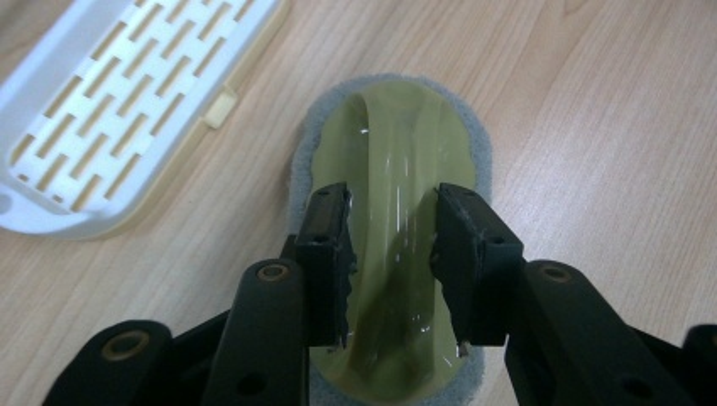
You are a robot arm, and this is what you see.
Of the scrubber near column 398, row 139 and the white rack near column 92, row 119, the camera is farther from the white rack.
Of point column 80, row 60 and point column 361, row 315, the camera is farther from point column 80, row 60.
Of point column 694, row 374 and point column 85, row 24, the camera is farther from point column 85, row 24.
